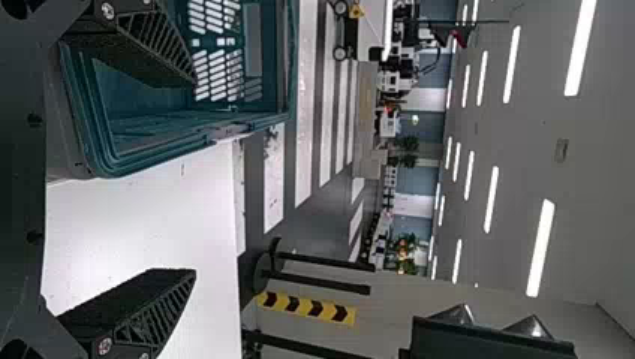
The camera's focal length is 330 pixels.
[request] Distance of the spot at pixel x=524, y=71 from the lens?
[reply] The camera sees the spot at pixel x=524, y=71 at a depth of 4.87 m.
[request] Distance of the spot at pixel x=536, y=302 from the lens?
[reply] The camera sees the spot at pixel x=536, y=302 at a depth of 2.66 m.
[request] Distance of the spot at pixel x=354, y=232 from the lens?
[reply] The camera sees the spot at pixel x=354, y=232 at a depth of 7.76 m.
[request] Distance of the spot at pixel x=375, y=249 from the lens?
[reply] The camera sees the spot at pixel x=375, y=249 at a depth of 9.58 m.
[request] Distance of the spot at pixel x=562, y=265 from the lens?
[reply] The camera sees the spot at pixel x=562, y=265 at a depth of 3.22 m.
